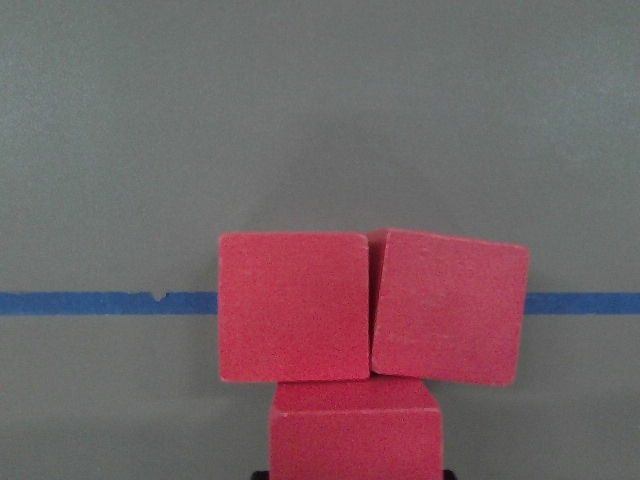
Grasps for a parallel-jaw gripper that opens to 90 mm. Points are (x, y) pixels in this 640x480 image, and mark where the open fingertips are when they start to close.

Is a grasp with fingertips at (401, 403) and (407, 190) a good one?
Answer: Yes

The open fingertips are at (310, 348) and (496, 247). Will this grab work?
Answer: No

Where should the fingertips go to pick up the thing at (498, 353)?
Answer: [[358, 389], [365, 203]]

